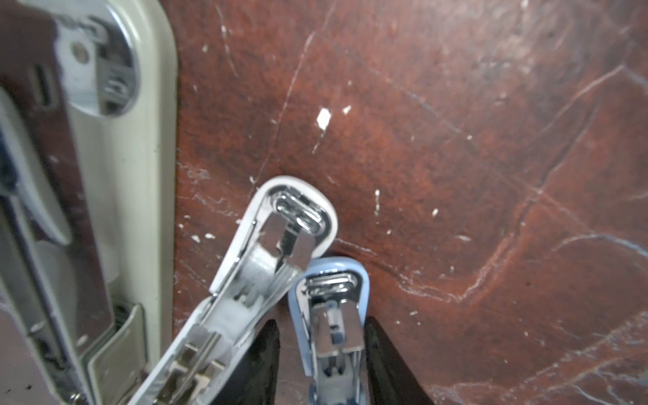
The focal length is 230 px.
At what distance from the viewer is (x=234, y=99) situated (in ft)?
0.216

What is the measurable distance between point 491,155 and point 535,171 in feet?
0.043

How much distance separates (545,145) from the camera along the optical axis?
2.41 inches

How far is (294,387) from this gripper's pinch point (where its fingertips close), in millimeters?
50

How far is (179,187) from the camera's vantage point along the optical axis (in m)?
0.079

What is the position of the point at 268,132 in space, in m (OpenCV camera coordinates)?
(-0.017, -0.019, 0.068)

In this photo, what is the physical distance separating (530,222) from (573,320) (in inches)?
1.77

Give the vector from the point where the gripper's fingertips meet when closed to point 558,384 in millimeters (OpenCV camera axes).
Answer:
(100, 22, 2)

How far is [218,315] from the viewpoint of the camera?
0.078 meters

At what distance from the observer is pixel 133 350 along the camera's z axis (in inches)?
3.69

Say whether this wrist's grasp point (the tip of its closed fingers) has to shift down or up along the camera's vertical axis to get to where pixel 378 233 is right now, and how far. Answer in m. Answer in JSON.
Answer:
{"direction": "up", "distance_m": 0.041}

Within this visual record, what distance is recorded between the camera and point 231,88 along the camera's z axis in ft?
0.212

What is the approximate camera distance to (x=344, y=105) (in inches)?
2.48

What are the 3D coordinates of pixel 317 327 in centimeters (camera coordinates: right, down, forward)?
(-0.2, 4.0, 7.8)

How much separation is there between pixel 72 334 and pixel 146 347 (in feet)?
0.125

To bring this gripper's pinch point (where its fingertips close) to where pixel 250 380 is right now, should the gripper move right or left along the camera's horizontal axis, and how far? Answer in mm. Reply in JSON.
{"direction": "left", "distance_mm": 20}

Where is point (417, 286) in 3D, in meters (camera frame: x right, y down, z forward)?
(0.035, 0.029, 0.084)

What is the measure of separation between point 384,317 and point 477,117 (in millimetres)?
74

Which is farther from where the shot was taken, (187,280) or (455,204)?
(187,280)

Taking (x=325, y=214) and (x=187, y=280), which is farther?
(x=187, y=280)

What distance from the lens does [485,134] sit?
6.2 cm

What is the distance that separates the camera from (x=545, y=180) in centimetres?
6.5

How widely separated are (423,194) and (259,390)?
0.242 ft

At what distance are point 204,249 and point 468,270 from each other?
0.320ft
